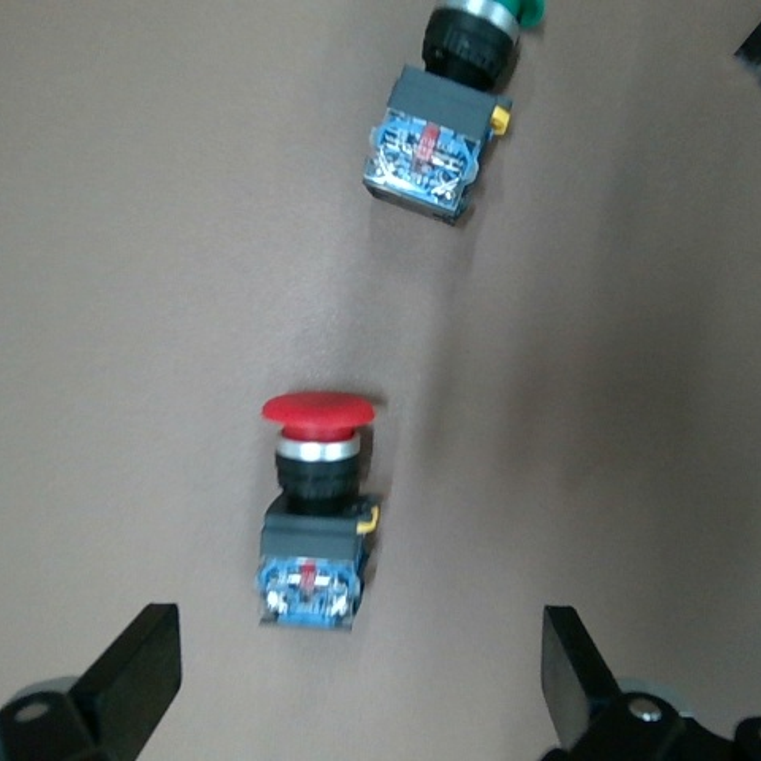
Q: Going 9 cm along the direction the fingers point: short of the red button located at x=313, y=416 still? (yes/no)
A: No
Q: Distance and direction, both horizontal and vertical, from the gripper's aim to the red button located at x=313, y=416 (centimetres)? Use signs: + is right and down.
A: [-1.8, -5.0]
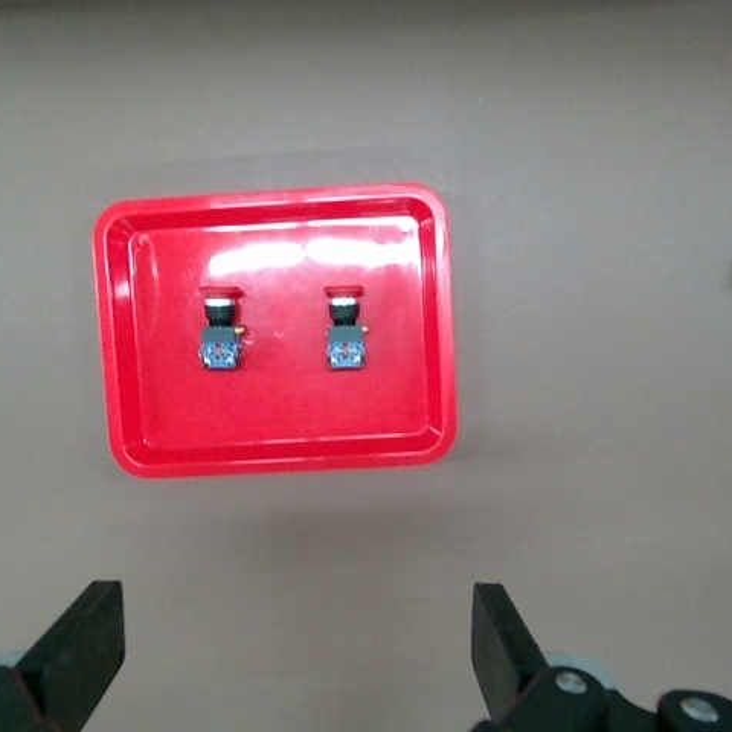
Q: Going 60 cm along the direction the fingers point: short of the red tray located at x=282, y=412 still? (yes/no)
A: No
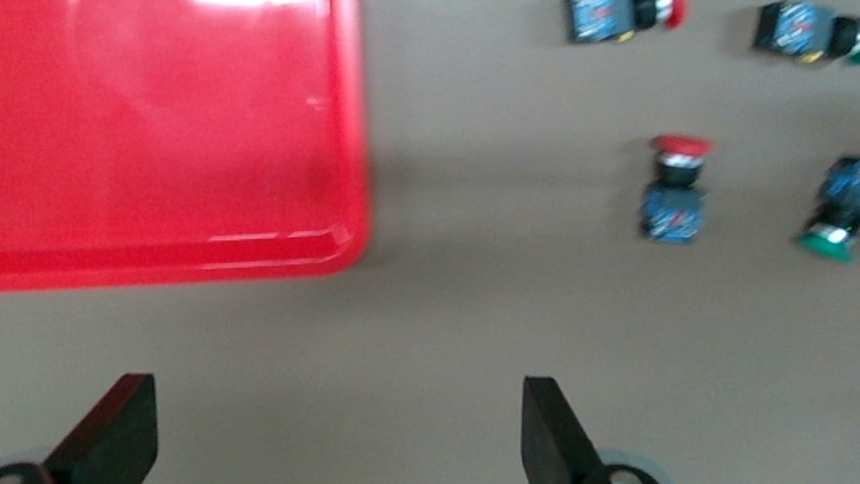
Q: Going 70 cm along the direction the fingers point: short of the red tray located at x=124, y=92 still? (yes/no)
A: No
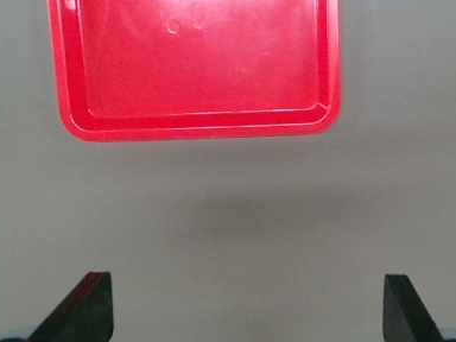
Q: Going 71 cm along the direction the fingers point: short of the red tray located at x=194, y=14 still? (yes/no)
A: No
